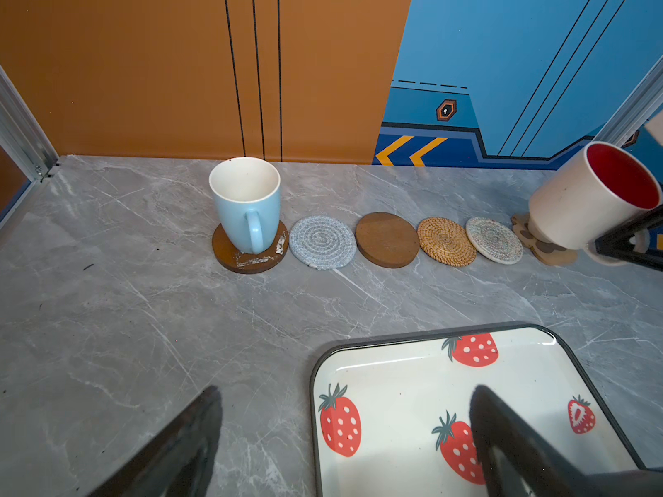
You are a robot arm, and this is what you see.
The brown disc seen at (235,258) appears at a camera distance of 40cm.
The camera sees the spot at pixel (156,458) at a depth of 7cm.
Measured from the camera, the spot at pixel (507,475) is 8cm away.
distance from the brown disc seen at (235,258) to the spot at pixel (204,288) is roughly 5cm
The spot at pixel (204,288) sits 38cm from the camera.
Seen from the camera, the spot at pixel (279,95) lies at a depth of 50cm.
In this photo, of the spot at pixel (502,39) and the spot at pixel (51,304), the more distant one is the spot at pixel (502,39).
